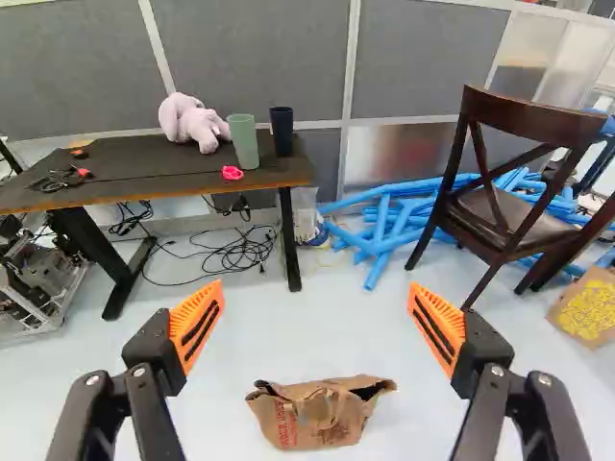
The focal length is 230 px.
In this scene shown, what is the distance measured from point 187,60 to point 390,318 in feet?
4.947

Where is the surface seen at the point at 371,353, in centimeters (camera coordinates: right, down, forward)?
(23.2, 48.5, 97.1)

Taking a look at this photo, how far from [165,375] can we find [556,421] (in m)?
0.168

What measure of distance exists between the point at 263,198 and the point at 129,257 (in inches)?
34.56

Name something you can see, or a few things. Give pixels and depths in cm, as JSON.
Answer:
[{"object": "pale blue floor", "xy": [239, 340], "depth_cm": 100.6}, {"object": "dark-topped bench", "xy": [124, 157], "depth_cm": 91.5}]

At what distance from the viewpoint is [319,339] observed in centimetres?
101.4

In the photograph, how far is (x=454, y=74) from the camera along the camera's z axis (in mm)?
1215

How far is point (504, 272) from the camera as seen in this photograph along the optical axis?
1.318 m

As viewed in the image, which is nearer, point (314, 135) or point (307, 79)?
point (307, 79)

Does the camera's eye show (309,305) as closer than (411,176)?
Yes

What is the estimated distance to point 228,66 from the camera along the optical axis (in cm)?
104.9

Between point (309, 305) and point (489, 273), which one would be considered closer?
point (489, 273)

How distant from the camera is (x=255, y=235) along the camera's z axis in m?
1.531

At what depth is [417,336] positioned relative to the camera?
3.378ft

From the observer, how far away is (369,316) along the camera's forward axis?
1.102 meters

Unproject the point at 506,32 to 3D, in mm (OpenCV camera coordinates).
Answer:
(970, -1060, 1115)

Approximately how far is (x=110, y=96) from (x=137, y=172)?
0.576 m

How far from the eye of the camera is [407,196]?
5.296 feet
